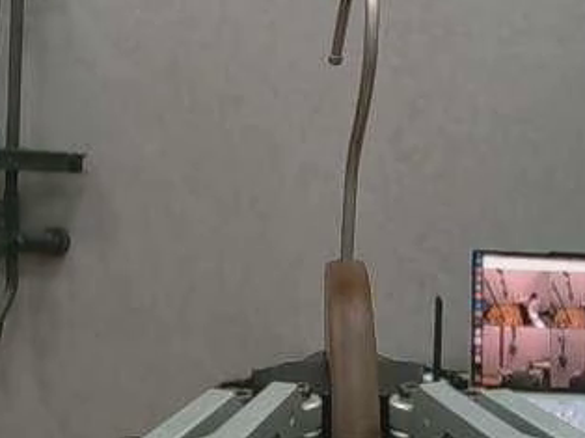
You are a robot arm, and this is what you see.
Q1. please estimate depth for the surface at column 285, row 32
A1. 1.38 meters.

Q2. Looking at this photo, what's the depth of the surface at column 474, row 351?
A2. 1.16 meters.

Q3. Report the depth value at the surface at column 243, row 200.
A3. 1.41 meters.

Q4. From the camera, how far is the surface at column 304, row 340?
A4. 1.42 meters.

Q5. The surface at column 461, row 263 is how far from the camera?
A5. 1.37 meters.

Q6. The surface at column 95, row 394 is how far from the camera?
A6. 1.48 meters.

